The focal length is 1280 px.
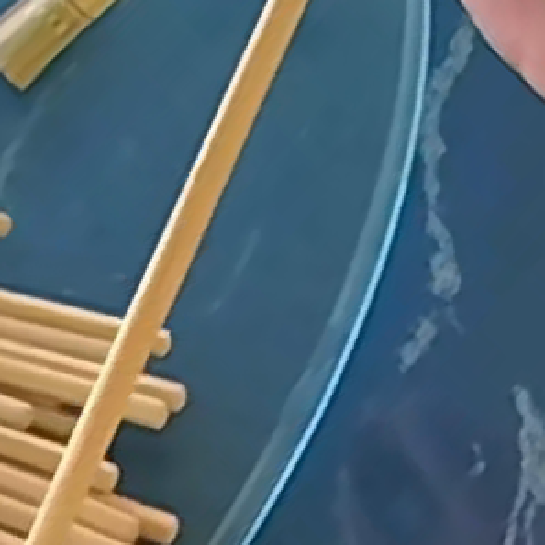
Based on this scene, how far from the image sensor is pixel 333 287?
15.97 inches

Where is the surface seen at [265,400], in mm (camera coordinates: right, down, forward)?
(-2, 39, 397)

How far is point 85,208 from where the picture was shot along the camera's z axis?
0.391 metres

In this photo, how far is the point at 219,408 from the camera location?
39.7 centimetres

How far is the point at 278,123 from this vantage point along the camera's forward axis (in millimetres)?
411

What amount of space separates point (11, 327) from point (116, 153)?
7.6 centimetres

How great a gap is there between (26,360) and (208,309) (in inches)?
3.13

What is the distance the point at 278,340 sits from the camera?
0.404m

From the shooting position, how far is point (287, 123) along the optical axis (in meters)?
0.411

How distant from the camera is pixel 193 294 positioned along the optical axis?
41.4 cm

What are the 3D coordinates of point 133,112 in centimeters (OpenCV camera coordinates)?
(-4.6, -5.3, 41.8)

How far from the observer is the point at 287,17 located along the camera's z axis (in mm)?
255

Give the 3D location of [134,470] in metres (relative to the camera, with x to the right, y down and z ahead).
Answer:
(-0.042, 0.059, 0.390)

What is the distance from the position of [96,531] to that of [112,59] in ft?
0.633

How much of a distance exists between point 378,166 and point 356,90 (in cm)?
2.5

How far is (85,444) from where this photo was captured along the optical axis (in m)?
0.250

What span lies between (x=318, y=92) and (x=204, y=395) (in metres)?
0.102
